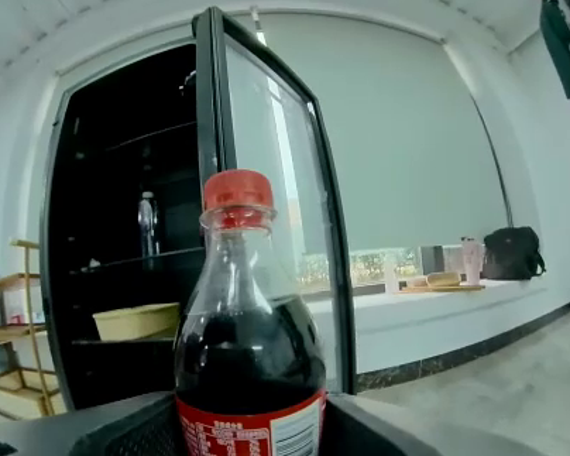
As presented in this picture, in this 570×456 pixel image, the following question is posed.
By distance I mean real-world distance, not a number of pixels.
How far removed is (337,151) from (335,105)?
33.1cm

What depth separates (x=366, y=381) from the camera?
727 millimetres

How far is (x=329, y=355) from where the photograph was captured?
0.432 m

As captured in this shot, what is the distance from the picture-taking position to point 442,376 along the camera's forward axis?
746mm

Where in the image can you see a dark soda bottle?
[247,400]

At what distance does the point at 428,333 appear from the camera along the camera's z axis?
805mm

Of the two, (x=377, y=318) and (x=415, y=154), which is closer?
(x=377, y=318)

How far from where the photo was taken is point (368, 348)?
2.495 ft

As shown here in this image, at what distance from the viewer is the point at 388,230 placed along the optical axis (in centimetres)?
111.1

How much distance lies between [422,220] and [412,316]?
1.953ft

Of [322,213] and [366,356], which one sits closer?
[322,213]

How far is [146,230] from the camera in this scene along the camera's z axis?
53.0 centimetres

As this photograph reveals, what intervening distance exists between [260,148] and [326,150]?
11.52 inches

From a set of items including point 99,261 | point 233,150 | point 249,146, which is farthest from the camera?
point 99,261

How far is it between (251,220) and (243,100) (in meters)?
0.309

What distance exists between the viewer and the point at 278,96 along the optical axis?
49.9 centimetres

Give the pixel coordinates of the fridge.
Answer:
(122, 273)

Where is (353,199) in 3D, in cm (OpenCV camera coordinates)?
(35.2, -15.2, 112.1)

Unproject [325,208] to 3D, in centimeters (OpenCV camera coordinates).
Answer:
(9.9, -5.0, 54.0)
